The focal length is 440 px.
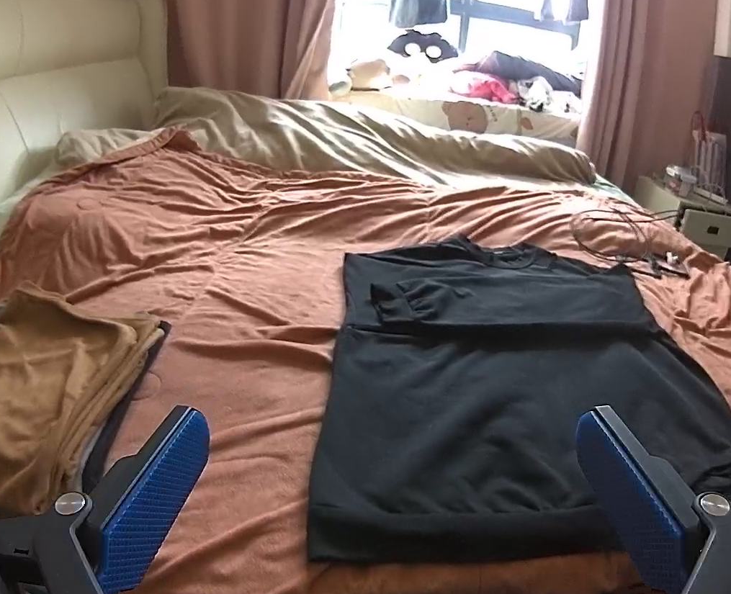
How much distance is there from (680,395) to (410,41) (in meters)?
2.207

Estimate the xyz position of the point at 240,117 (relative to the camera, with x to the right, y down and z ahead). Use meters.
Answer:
(-0.406, -0.572, 1.299)

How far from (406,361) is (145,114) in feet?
4.807

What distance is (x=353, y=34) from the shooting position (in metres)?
1.801

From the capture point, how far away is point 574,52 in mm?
1959

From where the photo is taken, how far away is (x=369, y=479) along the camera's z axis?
1.294ft

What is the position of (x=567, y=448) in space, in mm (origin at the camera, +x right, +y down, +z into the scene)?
(216, 167, 424)

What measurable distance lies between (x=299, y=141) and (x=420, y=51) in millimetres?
1336

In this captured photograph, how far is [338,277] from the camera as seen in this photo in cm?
77.5

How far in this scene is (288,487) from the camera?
390 mm

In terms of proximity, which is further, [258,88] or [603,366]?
[258,88]

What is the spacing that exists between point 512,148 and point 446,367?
1035 mm

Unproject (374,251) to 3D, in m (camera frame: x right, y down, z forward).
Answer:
(0.017, -0.090, 0.876)

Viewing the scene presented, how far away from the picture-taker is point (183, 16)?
1.503 meters

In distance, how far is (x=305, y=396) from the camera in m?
0.506

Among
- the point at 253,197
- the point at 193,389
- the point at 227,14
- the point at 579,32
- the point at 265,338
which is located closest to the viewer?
the point at 193,389

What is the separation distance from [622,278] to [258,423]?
715mm

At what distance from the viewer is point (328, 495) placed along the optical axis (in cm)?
36.8

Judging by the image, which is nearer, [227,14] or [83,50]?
[83,50]

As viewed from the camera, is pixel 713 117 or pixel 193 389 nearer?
pixel 193 389

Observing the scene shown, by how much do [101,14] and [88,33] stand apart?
0.130 metres

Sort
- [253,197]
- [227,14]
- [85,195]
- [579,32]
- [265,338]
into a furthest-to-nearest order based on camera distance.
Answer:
1. [579,32]
2. [227,14]
3. [253,197]
4. [85,195]
5. [265,338]

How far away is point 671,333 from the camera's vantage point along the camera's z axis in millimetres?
617
